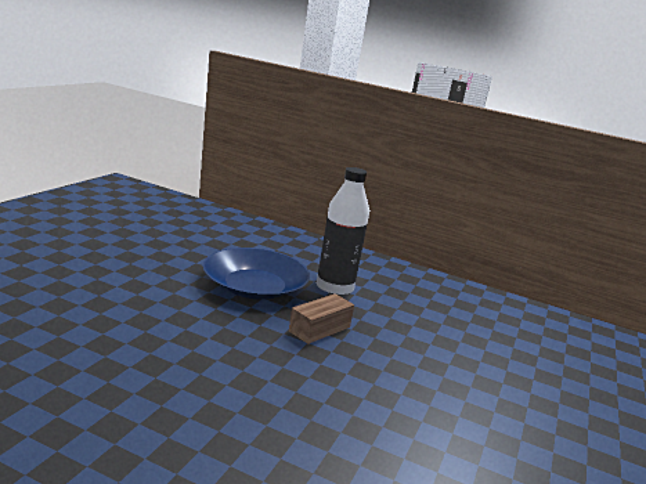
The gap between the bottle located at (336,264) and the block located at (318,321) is 7 centimeters.
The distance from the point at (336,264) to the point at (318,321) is 15 centimeters.
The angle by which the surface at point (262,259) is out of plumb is 54°.
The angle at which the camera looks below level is 21°.
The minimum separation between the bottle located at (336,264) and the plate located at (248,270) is 2 centimeters.
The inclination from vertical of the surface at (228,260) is 54°.
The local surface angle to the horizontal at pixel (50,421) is 0°.
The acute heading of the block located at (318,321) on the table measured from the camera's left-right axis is 46°.
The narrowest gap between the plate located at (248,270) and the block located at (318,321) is 5 centimeters.
